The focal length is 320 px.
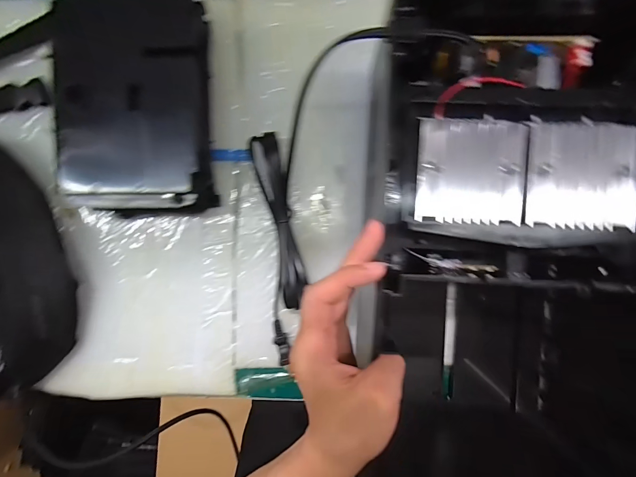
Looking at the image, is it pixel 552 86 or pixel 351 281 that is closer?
pixel 351 281

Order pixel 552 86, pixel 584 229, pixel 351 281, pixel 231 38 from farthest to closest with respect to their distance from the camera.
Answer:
pixel 231 38 > pixel 552 86 > pixel 584 229 > pixel 351 281

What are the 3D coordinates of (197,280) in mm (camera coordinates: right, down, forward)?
(-129, 45, 337)

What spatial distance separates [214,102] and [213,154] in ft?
0.18

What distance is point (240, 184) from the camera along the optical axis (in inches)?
13.41

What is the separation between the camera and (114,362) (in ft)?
1.13

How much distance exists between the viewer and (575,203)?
219 mm

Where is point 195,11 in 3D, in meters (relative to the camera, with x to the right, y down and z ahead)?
(-0.117, -0.214, 0.306)

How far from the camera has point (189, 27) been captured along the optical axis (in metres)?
0.29

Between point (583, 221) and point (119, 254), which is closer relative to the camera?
point (583, 221)

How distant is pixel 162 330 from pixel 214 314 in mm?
60

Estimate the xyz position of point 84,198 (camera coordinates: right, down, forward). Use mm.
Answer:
(-209, -35, 281)

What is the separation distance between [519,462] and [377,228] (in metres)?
0.33

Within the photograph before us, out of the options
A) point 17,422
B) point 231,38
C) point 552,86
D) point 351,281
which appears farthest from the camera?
point 17,422

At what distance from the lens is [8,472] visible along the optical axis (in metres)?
0.90

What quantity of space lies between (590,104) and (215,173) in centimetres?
31.2

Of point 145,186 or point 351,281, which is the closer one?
point 351,281

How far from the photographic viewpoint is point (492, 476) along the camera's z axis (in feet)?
1.13

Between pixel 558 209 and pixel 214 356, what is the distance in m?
0.33

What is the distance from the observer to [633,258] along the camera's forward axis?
23.9cm

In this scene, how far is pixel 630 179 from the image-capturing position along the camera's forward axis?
21.7 centimetres

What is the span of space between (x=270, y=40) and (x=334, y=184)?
16.5 cm

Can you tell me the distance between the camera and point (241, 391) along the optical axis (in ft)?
1.13
